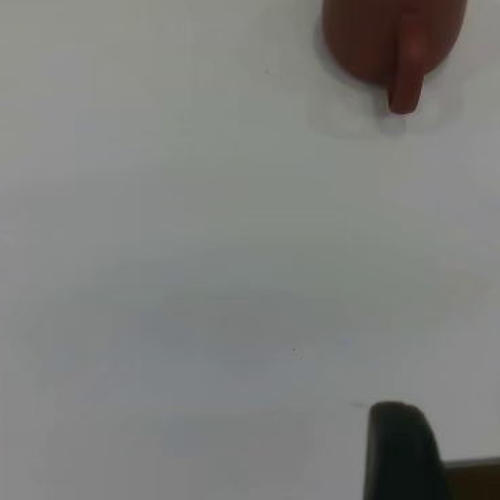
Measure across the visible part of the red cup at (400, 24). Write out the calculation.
True size ≈ 9.2 cm
Opposite edges: (322, 24), (461, 24)
Size in pixels = 461 − 322 = 139 px
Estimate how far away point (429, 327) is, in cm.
49.5
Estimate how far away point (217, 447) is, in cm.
46.9
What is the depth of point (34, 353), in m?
0.49
